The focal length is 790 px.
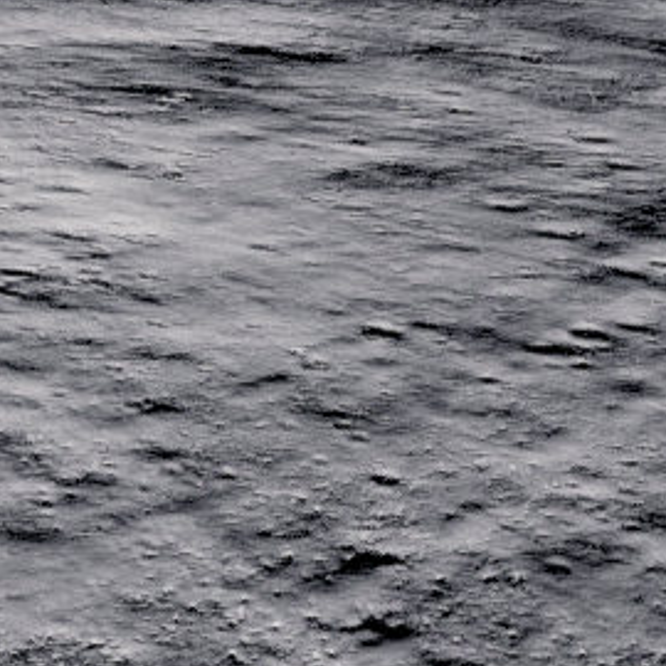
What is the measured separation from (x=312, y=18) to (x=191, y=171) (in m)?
27.9

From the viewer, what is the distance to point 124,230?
1821cm

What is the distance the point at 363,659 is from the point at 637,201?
17.6 m

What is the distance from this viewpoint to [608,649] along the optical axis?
7.94 metres

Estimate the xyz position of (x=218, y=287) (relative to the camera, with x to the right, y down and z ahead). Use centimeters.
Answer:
(-201, -83, 1576)

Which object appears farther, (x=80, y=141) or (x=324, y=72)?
(x=324, y=72)

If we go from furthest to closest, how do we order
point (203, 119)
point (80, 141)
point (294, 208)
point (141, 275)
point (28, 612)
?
point (203, 119), point (80, 141), point (294, 208), point (141, 275), point (28, 612)

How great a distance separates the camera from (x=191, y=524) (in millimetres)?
9670

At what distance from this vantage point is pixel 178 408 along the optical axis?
1188 cm

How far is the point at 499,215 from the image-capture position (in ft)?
66.7

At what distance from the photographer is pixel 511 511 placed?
9.95 metres

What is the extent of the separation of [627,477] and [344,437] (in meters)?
4.11

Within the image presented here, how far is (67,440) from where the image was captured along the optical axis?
36.3ft

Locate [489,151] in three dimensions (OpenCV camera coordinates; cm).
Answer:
(525, -591, 2567)

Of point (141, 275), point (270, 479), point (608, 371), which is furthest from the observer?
point (141, 275)

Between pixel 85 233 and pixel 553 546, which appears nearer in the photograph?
pixel 553 546

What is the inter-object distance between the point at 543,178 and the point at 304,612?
59.0ft

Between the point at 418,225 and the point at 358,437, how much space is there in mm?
9331

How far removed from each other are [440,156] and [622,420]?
14789mm

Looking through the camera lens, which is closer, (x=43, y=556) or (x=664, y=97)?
(x=43, y=556)

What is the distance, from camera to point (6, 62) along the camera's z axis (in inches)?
1326

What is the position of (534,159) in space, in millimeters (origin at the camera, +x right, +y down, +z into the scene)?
(6576, -5597, 25028)

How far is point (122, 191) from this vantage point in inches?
816
